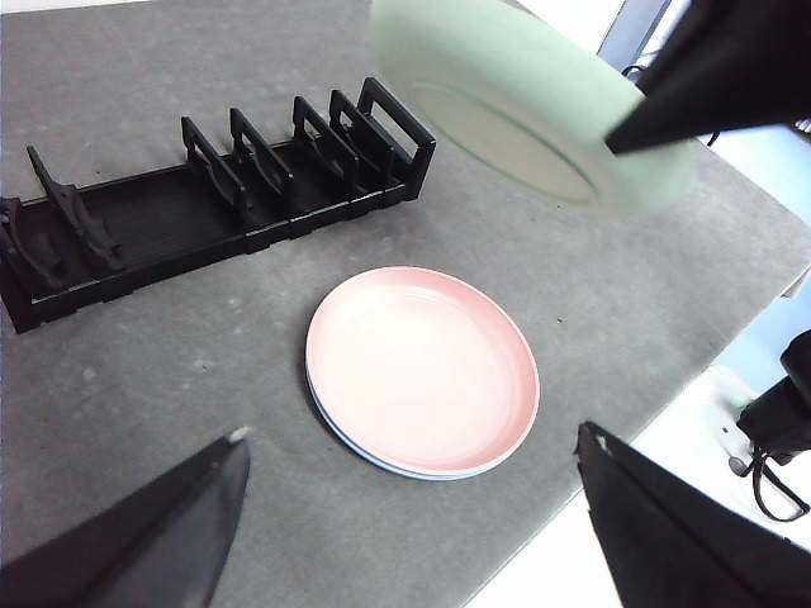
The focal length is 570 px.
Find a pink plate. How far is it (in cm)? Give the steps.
Position in the image: (423, 373)
Endpoints: (313, 317), (529, 426)
Size in pixels = √((529 - 313)² + (426 - 317)²) = 242 px
Actual size ≈ 20.2 cm
Distance = focal length × actual size / size in pixels = 570 × 20.2 / 242 = 47.6 cm
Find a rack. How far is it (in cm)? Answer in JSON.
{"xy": [85, 246], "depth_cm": 46.6}
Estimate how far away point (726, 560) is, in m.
0.073
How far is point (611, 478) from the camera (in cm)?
10.2
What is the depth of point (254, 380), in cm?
46.3
